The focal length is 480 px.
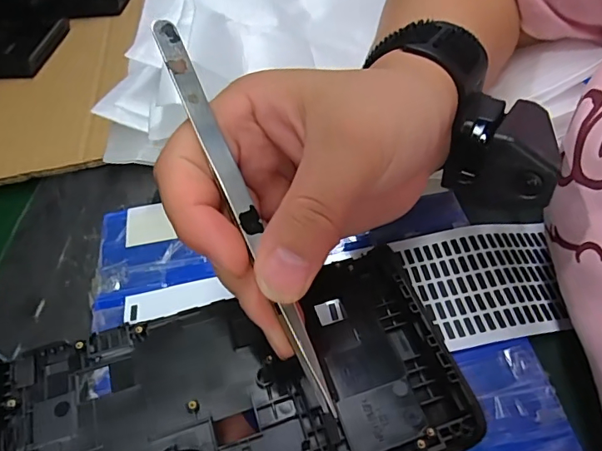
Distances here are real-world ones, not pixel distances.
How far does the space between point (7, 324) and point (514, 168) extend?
0.850 ft

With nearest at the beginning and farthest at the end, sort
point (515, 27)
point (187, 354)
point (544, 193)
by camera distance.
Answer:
point (187, 354)
point (544, 193)
point (515, 27)

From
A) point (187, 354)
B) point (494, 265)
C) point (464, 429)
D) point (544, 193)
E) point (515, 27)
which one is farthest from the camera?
point (515, 27)

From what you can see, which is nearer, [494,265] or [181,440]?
[181,440]

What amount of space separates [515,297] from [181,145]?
0.593 feet

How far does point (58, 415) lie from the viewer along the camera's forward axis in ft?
0.50

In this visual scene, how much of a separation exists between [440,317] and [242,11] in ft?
0.70

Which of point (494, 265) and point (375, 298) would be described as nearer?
point (375, 298)

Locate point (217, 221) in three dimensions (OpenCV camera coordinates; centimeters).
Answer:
(-2.5, -0.1, 14.3)

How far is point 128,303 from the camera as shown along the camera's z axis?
24.8 cm

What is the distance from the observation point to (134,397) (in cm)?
15.7

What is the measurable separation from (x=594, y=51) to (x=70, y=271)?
1.073 ft

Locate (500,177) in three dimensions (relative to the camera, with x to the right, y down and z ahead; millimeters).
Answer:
(82, -20, 194)

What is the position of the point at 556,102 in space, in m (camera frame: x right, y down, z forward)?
(0.149, -0.072, 0.276)

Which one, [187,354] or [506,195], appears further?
[506,195]

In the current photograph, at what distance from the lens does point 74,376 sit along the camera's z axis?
16.1cm

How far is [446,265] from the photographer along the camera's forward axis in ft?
0.82

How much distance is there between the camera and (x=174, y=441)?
0.15 meters

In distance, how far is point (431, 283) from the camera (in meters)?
0.25

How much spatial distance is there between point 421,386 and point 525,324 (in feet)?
0.32

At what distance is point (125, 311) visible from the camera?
24.7 cm

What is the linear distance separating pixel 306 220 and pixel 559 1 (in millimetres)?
227

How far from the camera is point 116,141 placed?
31.5 centimetres
